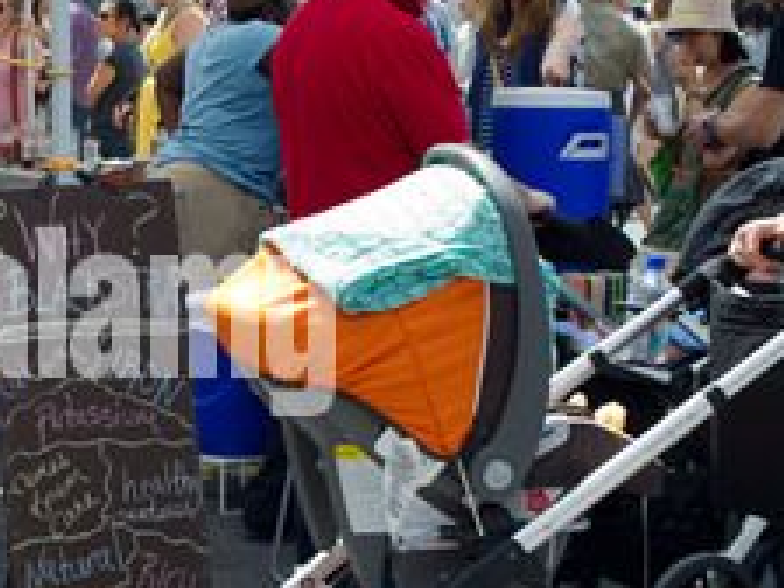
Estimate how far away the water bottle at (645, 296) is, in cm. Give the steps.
Endpoints: (654, 253), (645, 363)
True span ≈ 32.3 cm
Apparent span = √((654 − 645)² + (363 − 253)²) = 110 px
Focal length ≈ 2000 px
Depth = focal length × true span ÷ apparent span = 2000 × 32.3 ÷ 110 = 587.3 cm
